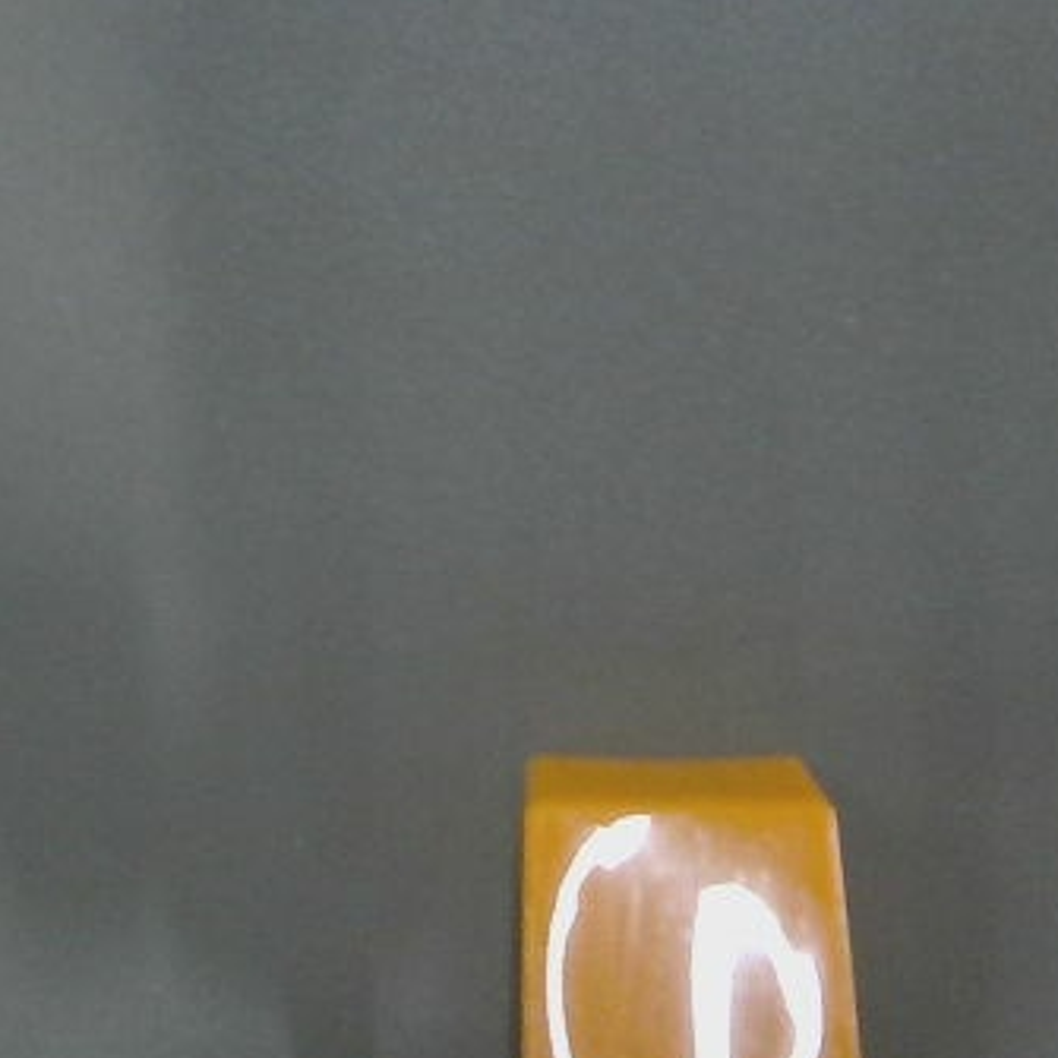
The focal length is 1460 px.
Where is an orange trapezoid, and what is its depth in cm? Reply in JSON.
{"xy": [683, 930], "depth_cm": 13.7}
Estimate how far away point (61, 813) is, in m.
0.16
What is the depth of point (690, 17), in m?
0.17
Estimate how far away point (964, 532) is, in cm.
16.4
